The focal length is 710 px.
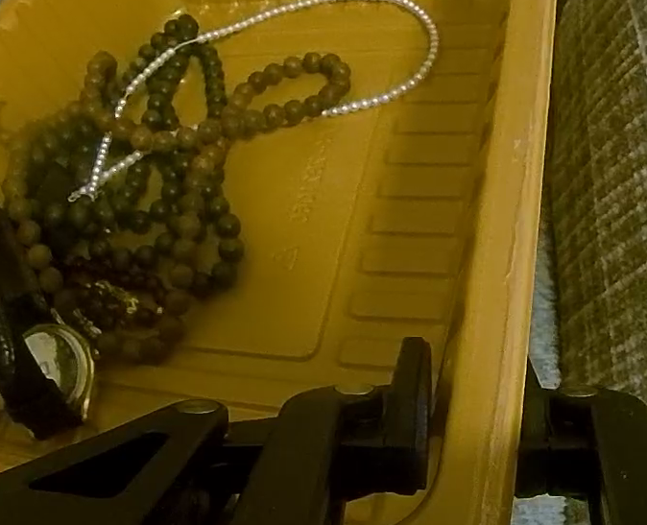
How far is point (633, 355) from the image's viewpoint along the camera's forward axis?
186 millimetres

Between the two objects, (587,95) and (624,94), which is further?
(587,95)

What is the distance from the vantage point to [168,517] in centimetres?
7.1

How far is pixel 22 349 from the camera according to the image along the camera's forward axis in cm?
16.3

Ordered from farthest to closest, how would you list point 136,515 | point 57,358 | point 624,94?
point 624,94 → point 57,358 → point 136,515

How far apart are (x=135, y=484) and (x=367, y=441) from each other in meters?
0.028

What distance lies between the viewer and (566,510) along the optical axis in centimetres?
20.3

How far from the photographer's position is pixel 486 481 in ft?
0.312

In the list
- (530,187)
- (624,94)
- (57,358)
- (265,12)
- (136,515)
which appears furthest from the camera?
(265,12)

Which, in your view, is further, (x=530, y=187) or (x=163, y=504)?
(x=530, y=187)

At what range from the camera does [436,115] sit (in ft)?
0.834

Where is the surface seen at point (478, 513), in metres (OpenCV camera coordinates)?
(0.020, 0.035, 0.092)

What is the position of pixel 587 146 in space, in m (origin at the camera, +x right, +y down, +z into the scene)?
(0.089, -0.039, 0.229)

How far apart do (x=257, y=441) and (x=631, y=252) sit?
14.9 cm

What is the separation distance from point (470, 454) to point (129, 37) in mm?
265

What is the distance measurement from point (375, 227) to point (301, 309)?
37mm

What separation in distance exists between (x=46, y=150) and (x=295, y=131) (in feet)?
0.306

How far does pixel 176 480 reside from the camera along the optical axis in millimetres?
74

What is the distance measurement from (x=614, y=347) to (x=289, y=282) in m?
0.102

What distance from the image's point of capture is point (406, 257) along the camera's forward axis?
0.738ft

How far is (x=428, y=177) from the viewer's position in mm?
240

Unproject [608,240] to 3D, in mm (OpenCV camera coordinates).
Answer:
(86, -6, 207)
